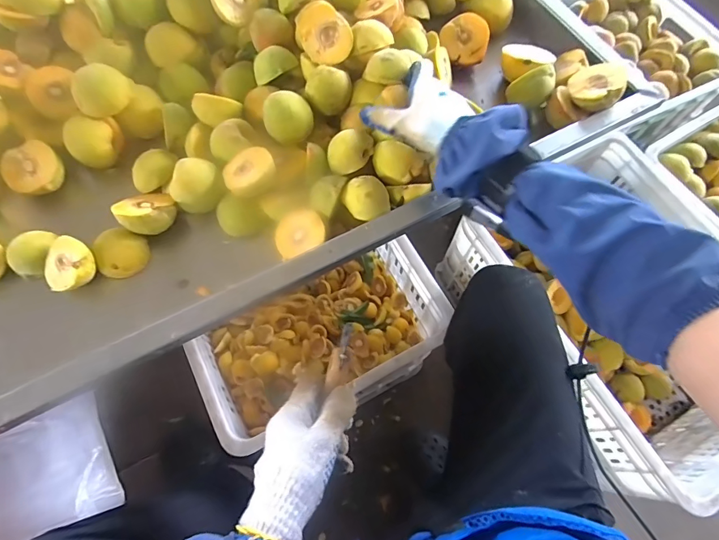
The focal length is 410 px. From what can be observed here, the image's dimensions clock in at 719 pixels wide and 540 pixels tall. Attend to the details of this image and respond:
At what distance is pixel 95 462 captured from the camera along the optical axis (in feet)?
1.824

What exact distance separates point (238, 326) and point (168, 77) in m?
0.380

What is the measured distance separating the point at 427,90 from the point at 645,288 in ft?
0.940

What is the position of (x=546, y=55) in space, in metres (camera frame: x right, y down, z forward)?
(0.258, -0.297, 0.568)

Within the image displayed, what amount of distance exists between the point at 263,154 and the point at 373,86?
0.527 ft

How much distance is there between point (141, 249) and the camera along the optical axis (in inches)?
18.85

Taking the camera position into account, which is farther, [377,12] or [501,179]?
[377,12]

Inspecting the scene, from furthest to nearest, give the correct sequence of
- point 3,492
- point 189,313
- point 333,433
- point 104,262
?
point 3,492 > point 104,262 > point 189,313 > point 333,433

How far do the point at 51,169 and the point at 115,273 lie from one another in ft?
0.511

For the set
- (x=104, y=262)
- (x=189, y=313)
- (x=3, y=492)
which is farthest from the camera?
(x=3, y=492)

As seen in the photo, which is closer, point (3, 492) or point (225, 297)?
point (225, 297)

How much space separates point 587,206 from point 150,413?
2.435 feet

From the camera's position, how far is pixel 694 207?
68.3cm

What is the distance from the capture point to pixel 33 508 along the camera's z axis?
503 millimetres

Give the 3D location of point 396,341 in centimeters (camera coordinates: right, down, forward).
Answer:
(6.1, 11.9, 68.2)

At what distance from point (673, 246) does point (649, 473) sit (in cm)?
43.0

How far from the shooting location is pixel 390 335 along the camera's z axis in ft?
2.245

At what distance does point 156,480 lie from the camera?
677mm

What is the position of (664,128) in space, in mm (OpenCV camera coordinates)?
(650, -299, 867)

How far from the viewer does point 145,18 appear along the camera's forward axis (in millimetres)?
513

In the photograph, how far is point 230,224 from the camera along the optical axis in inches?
19.66

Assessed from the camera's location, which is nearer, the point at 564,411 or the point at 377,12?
the point at 564,411

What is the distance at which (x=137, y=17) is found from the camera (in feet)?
1.671
